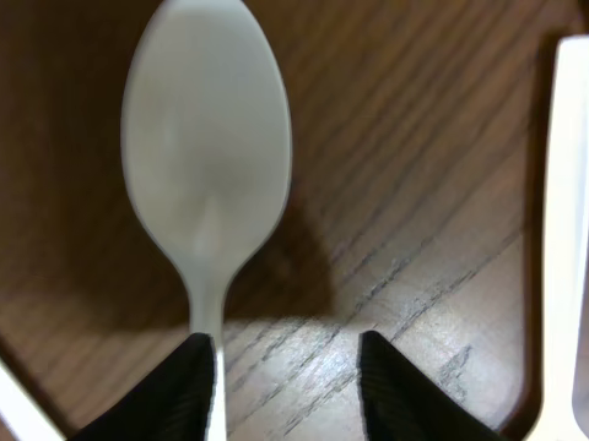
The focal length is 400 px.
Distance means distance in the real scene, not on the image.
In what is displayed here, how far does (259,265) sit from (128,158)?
1.73 inches

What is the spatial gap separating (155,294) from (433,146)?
0.08 meters

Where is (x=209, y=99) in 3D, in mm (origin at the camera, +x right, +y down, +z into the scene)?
(-21, -30, 98)

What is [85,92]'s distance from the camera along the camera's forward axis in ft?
0.32

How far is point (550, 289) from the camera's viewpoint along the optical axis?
0.11 metres

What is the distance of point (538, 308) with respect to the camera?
114 millimetres

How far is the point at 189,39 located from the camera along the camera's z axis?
0.10 m

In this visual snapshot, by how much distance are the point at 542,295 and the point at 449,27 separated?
0.08 metres

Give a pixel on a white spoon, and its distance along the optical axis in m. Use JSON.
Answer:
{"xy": [207, 147], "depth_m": 0.101}

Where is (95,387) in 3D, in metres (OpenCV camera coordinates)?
(-0.058, 0.049, 0.114)

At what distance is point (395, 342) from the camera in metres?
0.12

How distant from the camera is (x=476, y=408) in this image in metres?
0.12

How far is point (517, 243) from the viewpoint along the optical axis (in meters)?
0.11

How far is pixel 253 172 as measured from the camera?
0.10 m

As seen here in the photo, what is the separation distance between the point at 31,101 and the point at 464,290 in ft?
0.41
